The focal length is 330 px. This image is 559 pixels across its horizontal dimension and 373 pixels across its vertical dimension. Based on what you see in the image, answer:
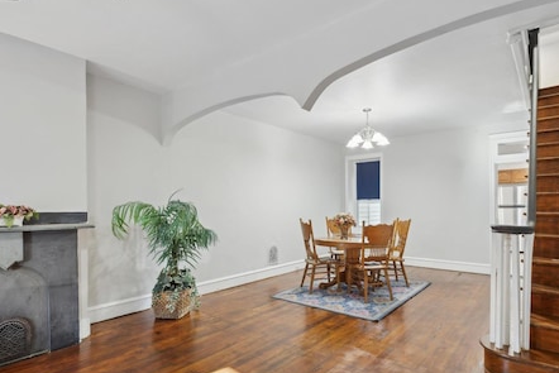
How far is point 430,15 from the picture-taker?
2167 millimetres

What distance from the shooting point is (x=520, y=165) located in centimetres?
555

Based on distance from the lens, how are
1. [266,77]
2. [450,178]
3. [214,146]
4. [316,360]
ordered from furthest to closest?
[450,178]
[214,146]
[266,77]
[316,360]

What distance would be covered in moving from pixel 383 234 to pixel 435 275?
2245mm

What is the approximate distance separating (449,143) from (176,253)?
5204 millimetres

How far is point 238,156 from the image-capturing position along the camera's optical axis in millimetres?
5248

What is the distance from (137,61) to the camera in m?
3.32

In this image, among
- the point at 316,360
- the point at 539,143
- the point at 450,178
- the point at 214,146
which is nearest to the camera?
the point at 316,360

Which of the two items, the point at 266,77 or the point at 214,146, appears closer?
the point at 266,77

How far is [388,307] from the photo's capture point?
12.2ft

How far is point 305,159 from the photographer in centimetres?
665

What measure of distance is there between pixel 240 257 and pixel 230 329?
1.95 m

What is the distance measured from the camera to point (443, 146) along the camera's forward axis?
6240 millimetres

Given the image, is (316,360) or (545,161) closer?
(316,360)

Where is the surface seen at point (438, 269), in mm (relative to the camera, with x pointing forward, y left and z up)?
(6009, -2947, -1567)

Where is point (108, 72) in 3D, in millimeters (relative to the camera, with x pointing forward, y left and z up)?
(3578, 1771, 1159)

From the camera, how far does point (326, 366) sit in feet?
7.91

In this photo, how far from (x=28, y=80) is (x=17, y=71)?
0.09 m

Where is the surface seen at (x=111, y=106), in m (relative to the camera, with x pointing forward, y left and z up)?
(3.77, 1.84, 0.86)

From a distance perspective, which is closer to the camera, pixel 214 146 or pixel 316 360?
pixel 316 360

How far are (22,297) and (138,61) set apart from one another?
2.33 m

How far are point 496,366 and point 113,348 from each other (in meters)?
3.02

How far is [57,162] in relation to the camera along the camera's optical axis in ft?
9.95
